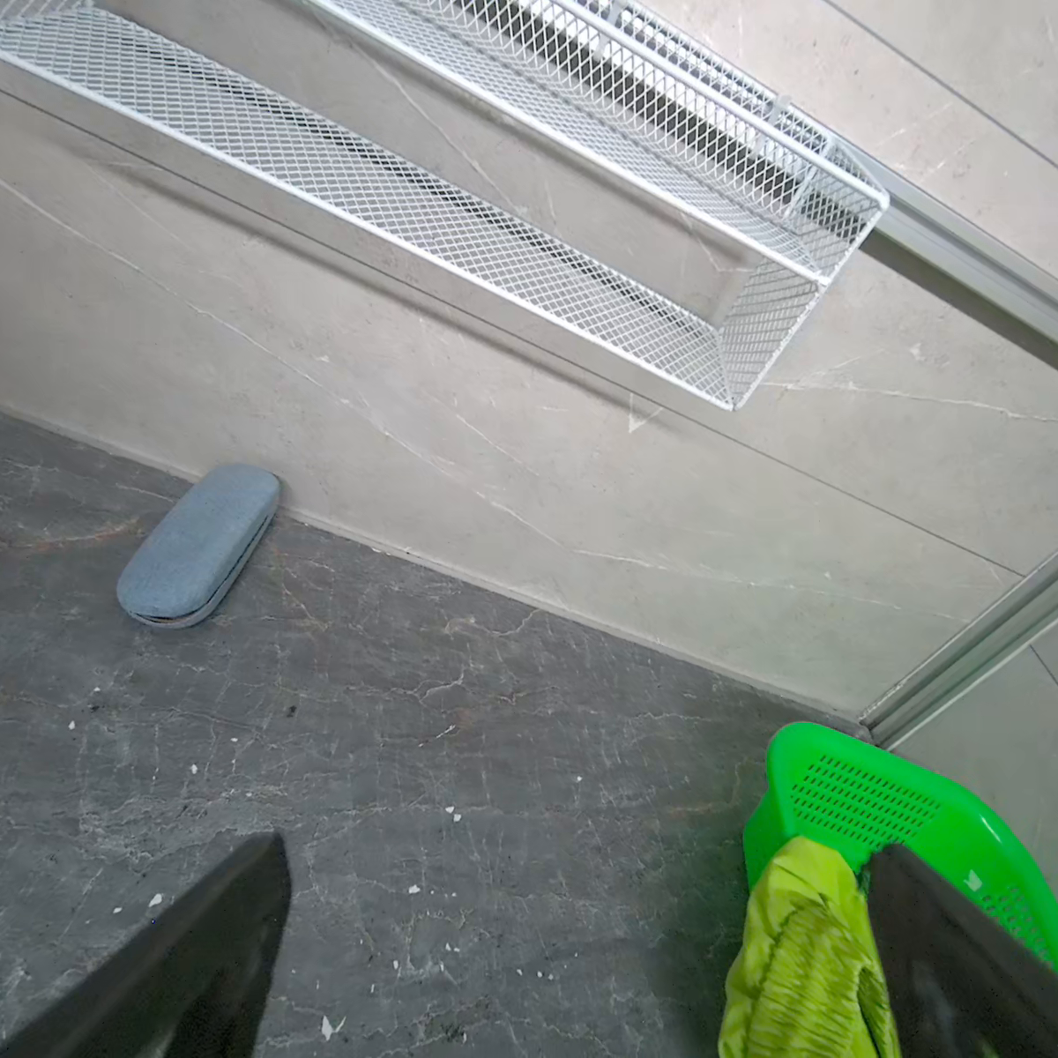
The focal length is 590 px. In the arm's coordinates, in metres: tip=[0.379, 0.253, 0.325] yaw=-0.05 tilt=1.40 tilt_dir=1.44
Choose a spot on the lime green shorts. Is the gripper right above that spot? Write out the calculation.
Lime green shorts: at (803, 953)
Where the gripper would land: below the picture
Gap right in the picture: about 0.227 m
Gap up in the picture: about 0.079 m
Picture right, in the arm's axes = (cos(yaw), sin(yaw)) = (cos(-0.05), sin(-0.05)) = (0.999, -0.050)
Picture up, in the arm's axes = (-sin(yaw), cos(yaw)) = (0.050, 0.999)
Move = gap right * picture right + gap up * picture up = 0.227 * (0.999, -0.050) + 0.079 * (0.050, 0.999) = (0.231, 0.068) m
Target = tip + move = (0.379, 0.253) + (0.231, 0.068) = (0.610, 0.321) m
Distance to move = sqrt(0.231^2 + 0.068^2) = 0.241 m
Lined up (within 0.02 m)? 0.241 >= 0.02, so no
